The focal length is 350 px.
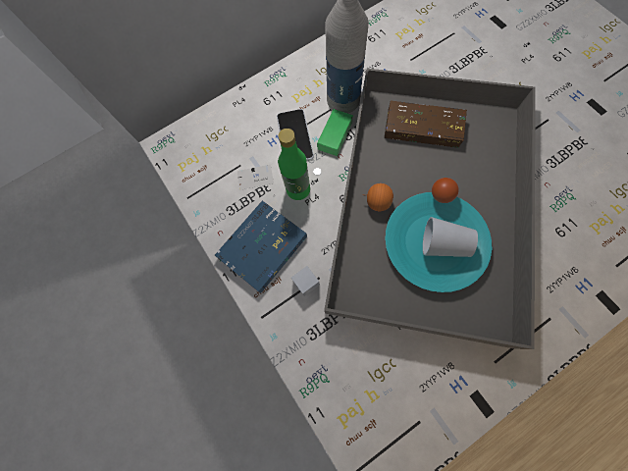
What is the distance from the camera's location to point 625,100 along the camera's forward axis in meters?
0.879

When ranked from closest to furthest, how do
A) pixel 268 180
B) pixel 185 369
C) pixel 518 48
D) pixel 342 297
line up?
pixel 342 297 → pixel 268 180 → pixel 518 48 → pixel 185 369

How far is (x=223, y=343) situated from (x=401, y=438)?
1111 millimetres

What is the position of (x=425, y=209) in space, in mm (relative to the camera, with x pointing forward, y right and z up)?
(807, 260, 61)

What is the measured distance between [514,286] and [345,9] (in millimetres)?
661

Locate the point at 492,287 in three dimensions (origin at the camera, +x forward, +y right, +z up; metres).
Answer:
(0.756, 0.389, -0.113)

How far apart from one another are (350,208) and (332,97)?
287 millimetres

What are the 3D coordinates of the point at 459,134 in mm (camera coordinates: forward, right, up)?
(827, 349, 241)

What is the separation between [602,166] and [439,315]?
0.549m

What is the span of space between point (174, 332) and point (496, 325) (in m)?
1.413

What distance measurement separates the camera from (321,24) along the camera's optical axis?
40.47 inches

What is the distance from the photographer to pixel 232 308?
1659mm

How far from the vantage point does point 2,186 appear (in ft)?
6.311

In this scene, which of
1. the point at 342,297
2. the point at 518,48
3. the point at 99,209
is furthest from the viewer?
the point at 99,209

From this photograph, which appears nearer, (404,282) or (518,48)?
(404,282)

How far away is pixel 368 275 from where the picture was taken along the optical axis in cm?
77.7

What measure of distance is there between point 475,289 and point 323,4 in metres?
0.864

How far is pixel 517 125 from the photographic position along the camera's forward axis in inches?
34.11

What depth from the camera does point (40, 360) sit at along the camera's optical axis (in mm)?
1633

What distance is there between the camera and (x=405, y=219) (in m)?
0.801

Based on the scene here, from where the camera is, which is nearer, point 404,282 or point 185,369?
point 404,282

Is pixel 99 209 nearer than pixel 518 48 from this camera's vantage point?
No

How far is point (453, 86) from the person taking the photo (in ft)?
2.809
